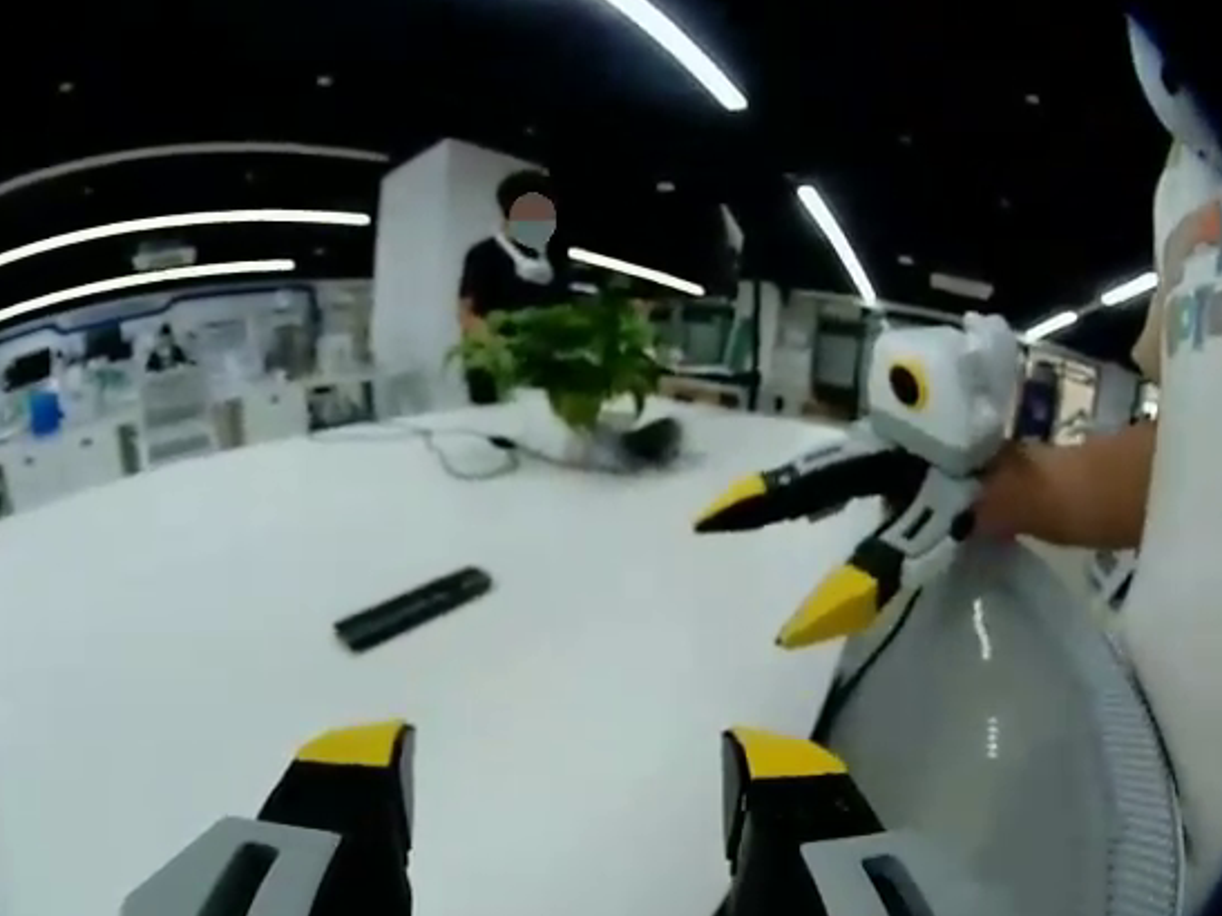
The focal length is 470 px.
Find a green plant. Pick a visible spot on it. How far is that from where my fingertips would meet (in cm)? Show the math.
Where the fingertips would meet: pixel (562, 675), depth ≈ 12.4 cm
Green plant: pixel (586, 351), depth ≈ 71.5 cm
Ahead = object depth − fingertip depth = 71.5 − 12.4 = 59.1 cm
Right of the fingertips ≈ 2.5 cm
Down from the fingertips ≈ -27.1 cm
Total distance = √(ahead² + right² + down²) = √(59.1² + 2.5² + (-27.1)²) = 65.1 cm
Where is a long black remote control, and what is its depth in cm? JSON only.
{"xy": [423, 604], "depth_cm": 37.0}
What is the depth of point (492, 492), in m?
0.68
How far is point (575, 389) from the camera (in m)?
0.78
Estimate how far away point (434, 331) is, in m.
3.06
